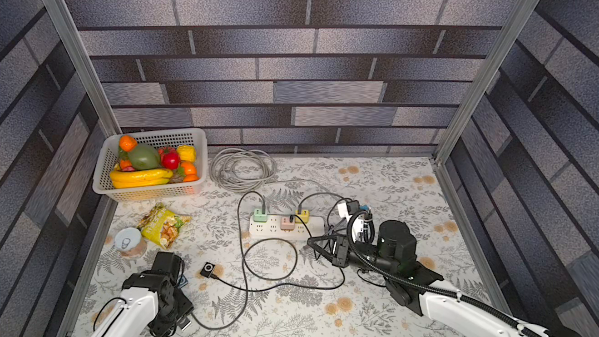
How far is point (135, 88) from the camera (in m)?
1.053
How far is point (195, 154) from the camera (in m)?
1.193
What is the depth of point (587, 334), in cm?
69.8
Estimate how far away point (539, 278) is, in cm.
81.7
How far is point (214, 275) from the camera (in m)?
0.936
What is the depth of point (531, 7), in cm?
83.9
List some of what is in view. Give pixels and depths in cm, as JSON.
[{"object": "yellow charger plug", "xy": [304, 215], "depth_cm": 98.3}, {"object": "pink charger plug", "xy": [287, 226], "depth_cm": 98.7}, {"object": "green charger plug", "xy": [259, 217], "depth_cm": 98.9}, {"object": "yellow plastic banana", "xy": [122, 178], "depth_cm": 106.5}, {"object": "white plastic fruit basket", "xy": [196, 138], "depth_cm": 118.0}, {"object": "pull-tab food can", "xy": [129, 242], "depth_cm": 93.9}]
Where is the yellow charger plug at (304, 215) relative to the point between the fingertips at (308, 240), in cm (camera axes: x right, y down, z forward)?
1.7, -4.2, 21.2
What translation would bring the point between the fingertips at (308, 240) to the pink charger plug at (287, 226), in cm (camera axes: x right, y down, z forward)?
-3.6, -0.8, 21.5
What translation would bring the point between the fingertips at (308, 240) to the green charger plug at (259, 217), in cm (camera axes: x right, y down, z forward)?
-12.0, -3.5, 21.8
